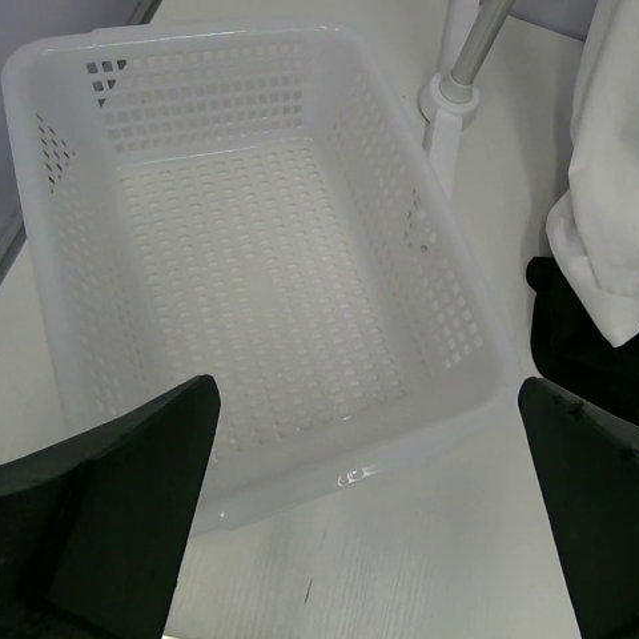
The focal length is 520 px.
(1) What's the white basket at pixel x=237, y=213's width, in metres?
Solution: 0.265 m.
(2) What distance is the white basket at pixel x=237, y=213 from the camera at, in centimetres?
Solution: 44.8 cm.
